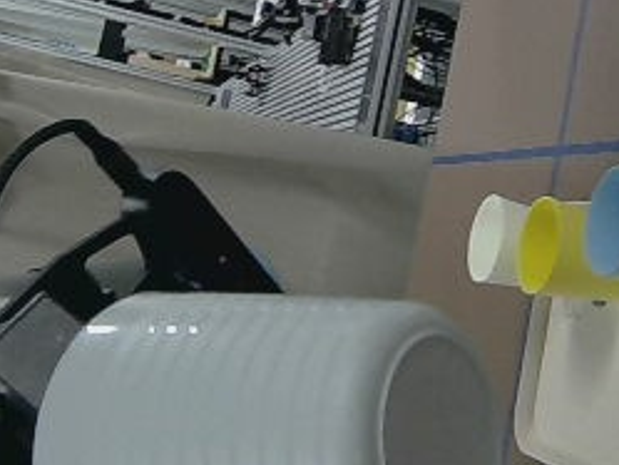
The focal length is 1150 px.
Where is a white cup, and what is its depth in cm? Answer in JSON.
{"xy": [244, 451], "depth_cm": 28.2}
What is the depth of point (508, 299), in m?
1.139
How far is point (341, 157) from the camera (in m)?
2.040
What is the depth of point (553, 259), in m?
0.908
